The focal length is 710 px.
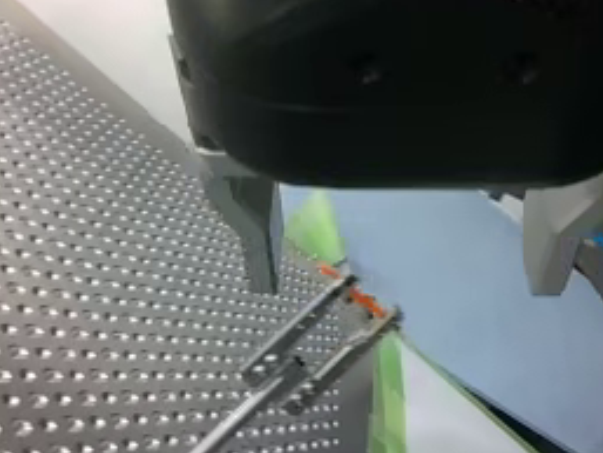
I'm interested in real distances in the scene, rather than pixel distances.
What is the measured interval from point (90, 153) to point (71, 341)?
21.5 centimetres

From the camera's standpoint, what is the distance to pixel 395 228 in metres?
0.995

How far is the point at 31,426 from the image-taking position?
1.090 ft

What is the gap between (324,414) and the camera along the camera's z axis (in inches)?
20.75

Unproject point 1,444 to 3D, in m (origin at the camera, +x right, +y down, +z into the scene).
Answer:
(-0.128, 0.093, 0.314)

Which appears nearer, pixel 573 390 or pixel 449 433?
pixel 449 433

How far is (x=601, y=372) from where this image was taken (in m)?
1.046

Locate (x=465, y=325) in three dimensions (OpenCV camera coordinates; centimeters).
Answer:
(21.4, 12.9, 91.6)

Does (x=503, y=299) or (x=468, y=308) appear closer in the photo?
(x=468, y=308)

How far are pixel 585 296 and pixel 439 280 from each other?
397 millimetres

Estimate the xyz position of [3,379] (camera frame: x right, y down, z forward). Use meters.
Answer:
(-0.139, 0.072, 0.346)

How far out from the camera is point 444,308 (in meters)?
0.915

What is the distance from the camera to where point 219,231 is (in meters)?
0.633

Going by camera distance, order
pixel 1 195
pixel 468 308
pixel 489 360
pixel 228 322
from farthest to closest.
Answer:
pixel 468 308, pixel 489 360, pixel 228 322, pixel 1 195

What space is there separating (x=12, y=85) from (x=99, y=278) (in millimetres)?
197

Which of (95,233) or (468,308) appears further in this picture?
(468,308)

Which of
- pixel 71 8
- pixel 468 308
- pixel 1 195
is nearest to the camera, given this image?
pixel 1 195

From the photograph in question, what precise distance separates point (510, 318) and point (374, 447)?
0.517 m

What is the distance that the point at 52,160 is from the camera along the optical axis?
0.520 meters

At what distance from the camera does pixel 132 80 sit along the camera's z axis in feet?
3.895

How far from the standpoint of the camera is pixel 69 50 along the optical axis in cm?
68.7

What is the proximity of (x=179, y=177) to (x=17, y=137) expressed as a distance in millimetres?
170

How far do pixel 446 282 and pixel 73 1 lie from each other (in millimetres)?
713
